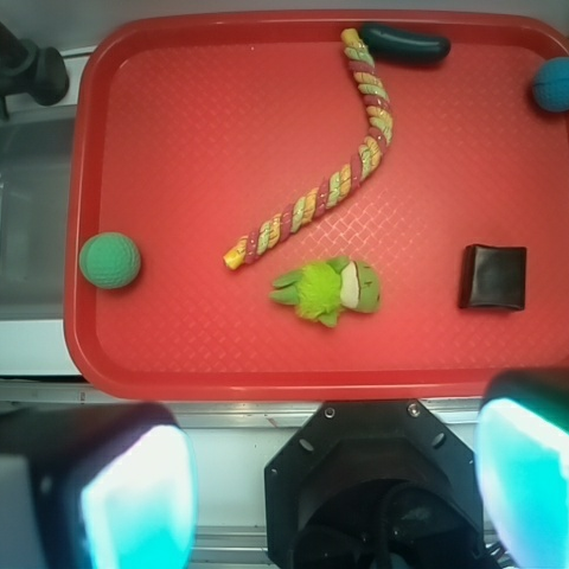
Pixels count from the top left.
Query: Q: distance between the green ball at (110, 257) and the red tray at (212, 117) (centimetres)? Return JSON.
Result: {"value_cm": 14.0}
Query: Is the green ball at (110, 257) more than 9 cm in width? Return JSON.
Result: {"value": false}
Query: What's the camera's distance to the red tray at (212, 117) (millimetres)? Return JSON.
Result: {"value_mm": 319}
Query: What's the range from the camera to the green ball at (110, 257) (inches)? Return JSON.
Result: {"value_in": 10.9}
